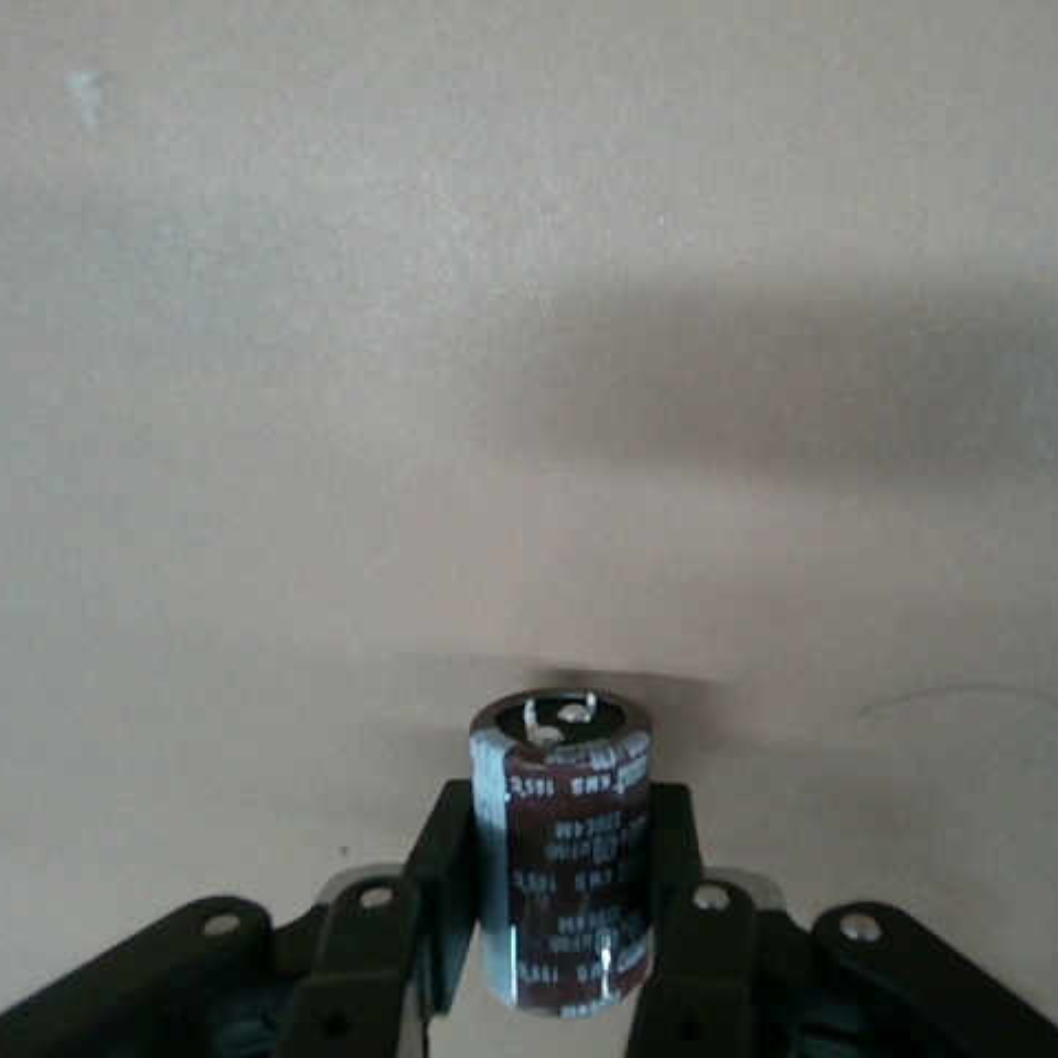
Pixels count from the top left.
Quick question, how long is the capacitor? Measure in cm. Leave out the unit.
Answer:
5.3
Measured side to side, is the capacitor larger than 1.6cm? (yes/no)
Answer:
Yes.
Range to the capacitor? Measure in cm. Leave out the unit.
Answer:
13.2
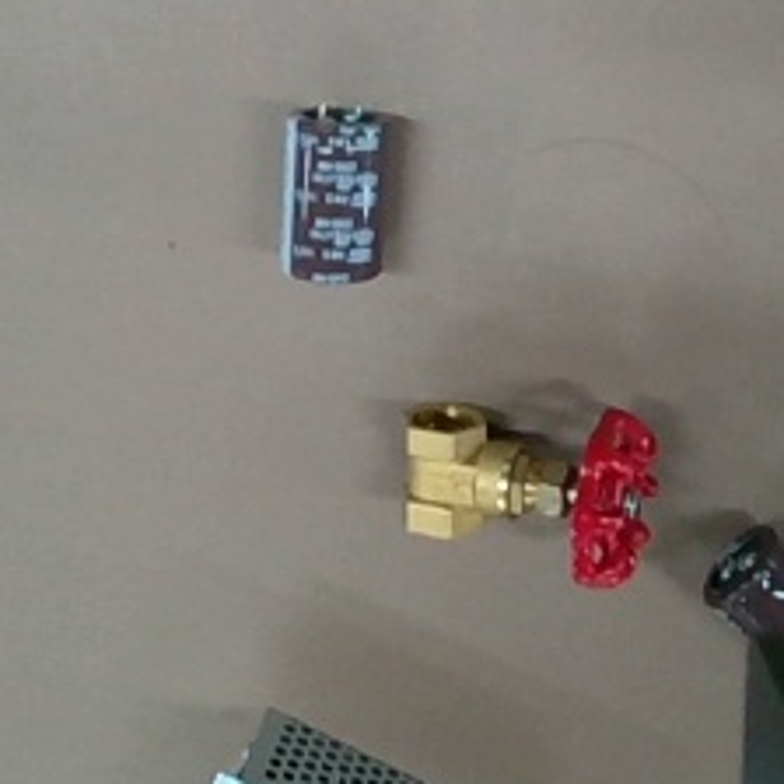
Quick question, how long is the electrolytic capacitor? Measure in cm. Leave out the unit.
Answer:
4.9
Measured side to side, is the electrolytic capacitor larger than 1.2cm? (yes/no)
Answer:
Yes.
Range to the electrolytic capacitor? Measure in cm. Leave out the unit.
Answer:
38.0
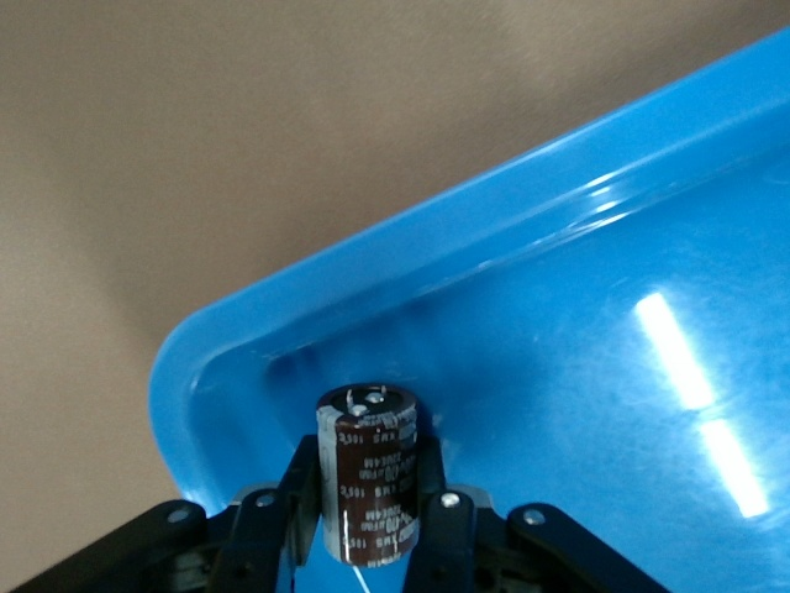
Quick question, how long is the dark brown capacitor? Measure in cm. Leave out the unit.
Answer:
5.2
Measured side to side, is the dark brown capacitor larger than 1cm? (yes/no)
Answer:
Yes.
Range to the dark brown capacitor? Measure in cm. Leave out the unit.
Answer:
13.2
